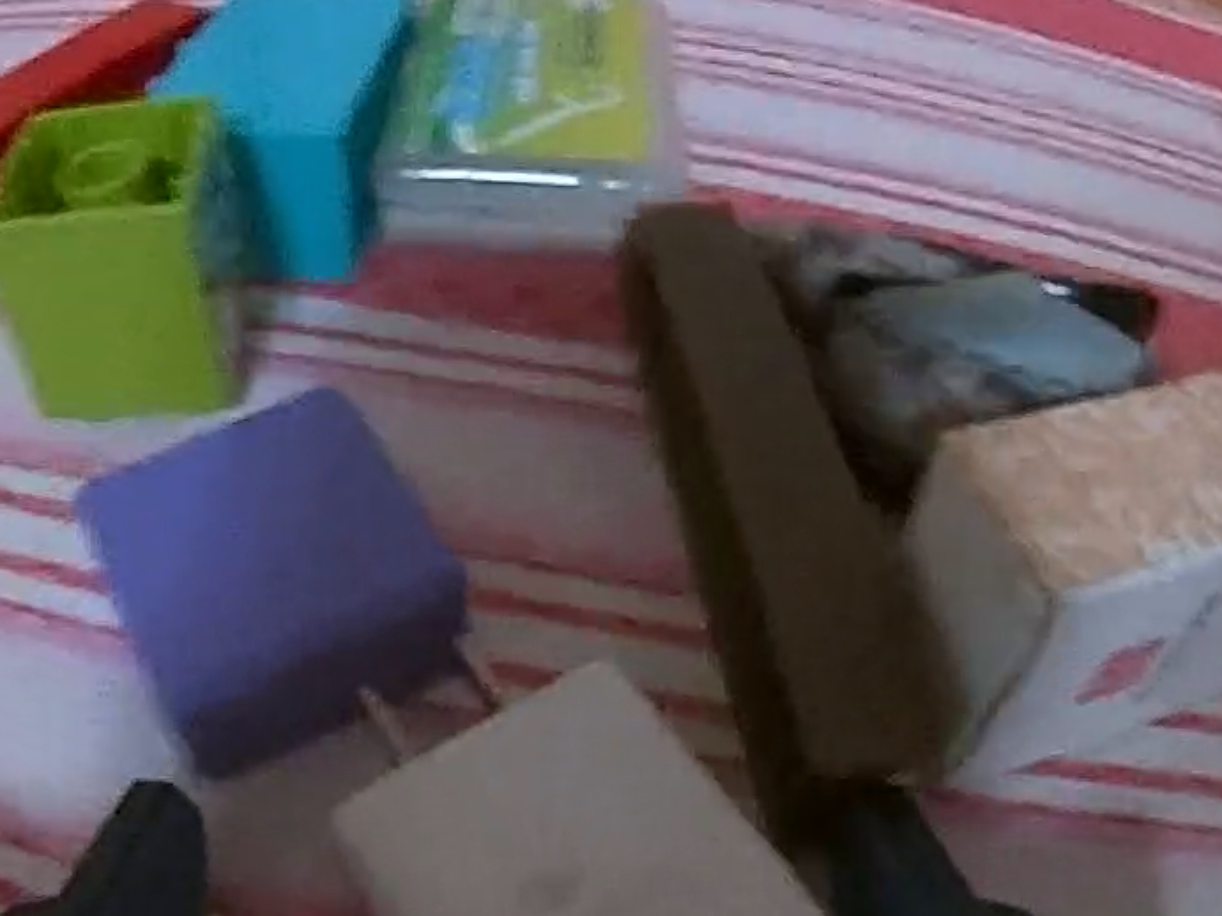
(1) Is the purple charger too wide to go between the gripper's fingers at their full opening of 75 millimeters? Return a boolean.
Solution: False
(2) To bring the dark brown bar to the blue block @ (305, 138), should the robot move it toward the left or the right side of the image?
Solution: left
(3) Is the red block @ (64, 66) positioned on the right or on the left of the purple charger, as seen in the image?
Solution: left
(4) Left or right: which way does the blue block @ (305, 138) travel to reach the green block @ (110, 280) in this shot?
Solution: left
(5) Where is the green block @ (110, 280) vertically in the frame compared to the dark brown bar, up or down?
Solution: up
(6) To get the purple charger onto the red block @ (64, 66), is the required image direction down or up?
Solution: up
